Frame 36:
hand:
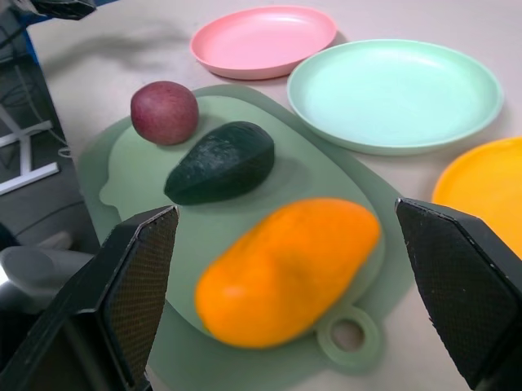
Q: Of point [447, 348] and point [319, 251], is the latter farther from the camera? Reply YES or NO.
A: YES
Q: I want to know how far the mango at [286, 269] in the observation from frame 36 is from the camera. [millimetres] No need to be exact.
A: approximately 156 mm
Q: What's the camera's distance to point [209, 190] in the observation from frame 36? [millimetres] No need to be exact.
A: approximately 225 mm
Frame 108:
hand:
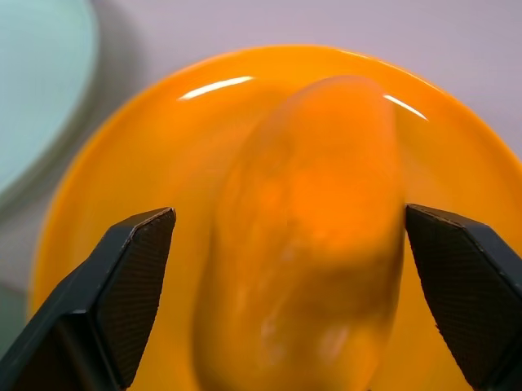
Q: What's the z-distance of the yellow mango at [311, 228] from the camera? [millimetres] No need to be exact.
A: approximately 77 mm
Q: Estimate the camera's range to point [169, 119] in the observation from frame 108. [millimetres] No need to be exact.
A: approximately 149 mm
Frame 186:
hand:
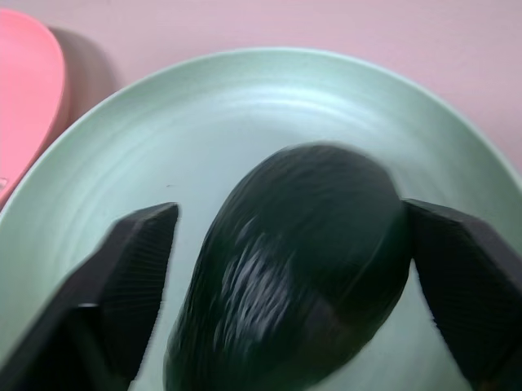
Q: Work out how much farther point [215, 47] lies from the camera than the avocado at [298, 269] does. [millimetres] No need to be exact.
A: approximately 126 mm
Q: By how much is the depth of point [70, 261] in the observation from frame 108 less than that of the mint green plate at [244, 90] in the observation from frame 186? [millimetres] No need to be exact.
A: 47 mm
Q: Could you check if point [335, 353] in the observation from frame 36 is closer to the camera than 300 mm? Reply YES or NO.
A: YES
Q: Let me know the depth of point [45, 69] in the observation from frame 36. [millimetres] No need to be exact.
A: approximately 468 mm
